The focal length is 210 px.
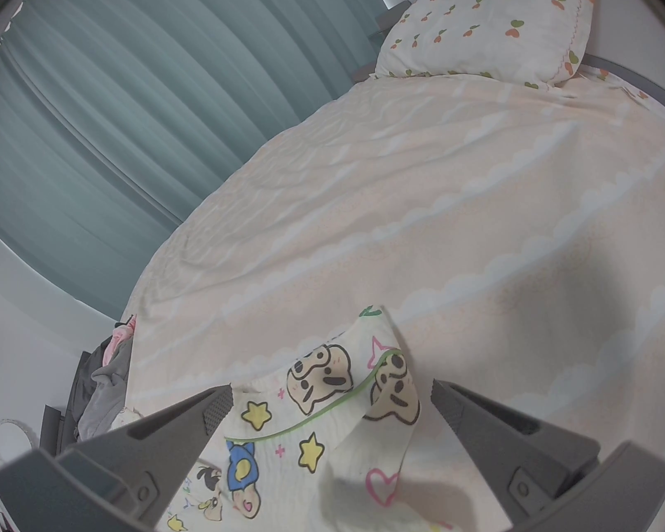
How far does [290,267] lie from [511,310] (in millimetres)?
181

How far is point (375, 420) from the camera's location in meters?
0.082

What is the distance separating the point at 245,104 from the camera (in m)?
0.896

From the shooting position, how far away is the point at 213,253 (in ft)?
1.246

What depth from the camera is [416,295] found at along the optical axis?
0.431 ft

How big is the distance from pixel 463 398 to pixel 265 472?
0.415ft

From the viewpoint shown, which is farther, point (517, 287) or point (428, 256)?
point (428, 256)

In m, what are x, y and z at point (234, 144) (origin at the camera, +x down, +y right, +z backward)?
(-0.668, -0.528, -1.019)

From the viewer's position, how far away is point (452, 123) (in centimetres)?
21.4

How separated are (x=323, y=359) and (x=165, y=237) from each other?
1.632 metres

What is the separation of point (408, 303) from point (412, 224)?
68 mm

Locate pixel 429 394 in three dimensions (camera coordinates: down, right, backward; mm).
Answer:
(65, 51, -93)

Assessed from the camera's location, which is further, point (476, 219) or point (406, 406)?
point (476, 219)

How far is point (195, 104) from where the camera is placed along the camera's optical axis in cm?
81.9

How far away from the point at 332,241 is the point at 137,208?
156.6 centimetres

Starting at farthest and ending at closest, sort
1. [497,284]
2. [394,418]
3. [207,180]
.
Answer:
[207,180] → [497,284] → [394,418]

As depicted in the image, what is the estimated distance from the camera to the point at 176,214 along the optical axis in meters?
1.179

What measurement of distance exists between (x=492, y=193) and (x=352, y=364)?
0.161 m

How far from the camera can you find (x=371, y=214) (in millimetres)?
196

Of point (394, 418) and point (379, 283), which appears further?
point (379, 283)

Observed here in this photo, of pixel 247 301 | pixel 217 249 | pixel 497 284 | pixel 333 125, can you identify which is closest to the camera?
pixel 497 284

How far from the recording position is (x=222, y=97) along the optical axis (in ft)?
2.762

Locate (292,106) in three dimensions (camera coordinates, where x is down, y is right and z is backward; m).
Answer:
(-0.835, -0.200, -0.960)
